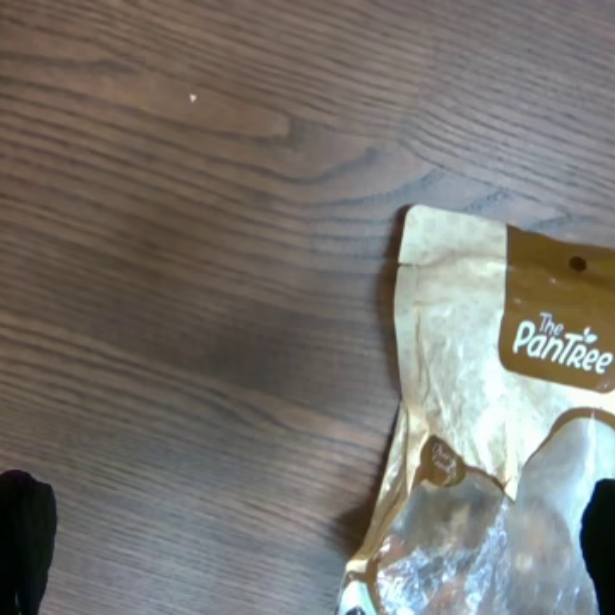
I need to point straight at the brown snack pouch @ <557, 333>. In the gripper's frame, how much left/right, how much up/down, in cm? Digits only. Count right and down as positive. [+10.2, +3.7]
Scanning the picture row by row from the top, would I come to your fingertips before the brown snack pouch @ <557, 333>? no
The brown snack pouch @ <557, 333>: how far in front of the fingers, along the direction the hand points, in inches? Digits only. 5.1
